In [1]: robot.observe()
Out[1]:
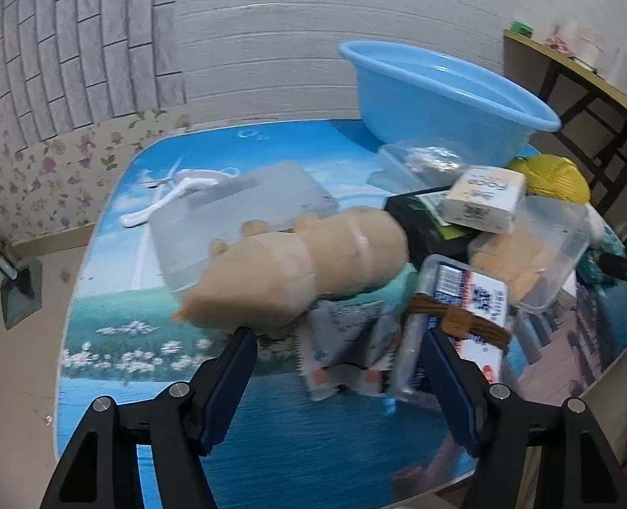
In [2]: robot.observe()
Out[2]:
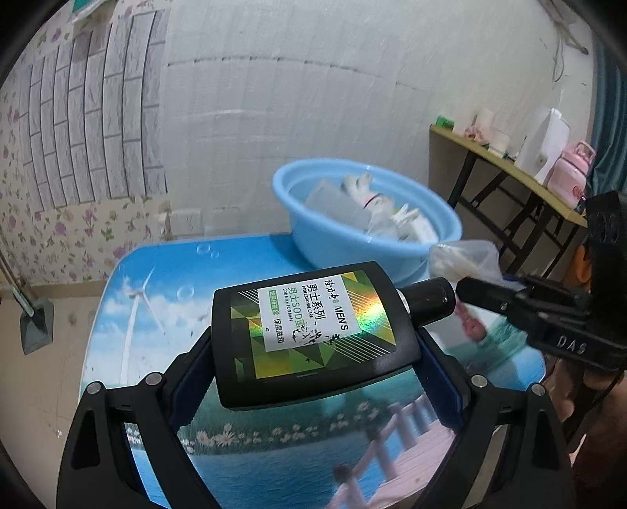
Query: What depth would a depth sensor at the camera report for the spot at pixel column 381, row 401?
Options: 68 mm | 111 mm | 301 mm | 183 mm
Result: 183 mm
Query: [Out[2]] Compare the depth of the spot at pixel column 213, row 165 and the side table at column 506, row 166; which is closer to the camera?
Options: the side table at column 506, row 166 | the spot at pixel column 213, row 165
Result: the side table at column 506, row 166
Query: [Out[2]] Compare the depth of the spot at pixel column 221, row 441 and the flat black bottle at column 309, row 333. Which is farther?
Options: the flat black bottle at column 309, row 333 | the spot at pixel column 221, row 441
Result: the spot at pixel column 221, row 441
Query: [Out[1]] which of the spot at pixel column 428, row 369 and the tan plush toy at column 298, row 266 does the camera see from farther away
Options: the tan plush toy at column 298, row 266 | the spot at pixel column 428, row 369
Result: the tan plush toy at column 298, row 266
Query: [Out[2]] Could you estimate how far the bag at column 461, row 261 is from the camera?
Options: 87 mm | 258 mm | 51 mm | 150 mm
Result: 150 mm
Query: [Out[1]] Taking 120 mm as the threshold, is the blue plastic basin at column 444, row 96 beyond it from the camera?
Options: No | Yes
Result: Yes
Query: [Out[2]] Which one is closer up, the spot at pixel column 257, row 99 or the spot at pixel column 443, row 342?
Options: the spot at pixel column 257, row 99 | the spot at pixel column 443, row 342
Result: the spot at pixel column 443, row 342
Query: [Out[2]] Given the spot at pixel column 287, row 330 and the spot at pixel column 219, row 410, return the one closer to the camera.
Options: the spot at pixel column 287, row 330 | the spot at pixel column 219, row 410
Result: the spot at pixel column 287, row 330
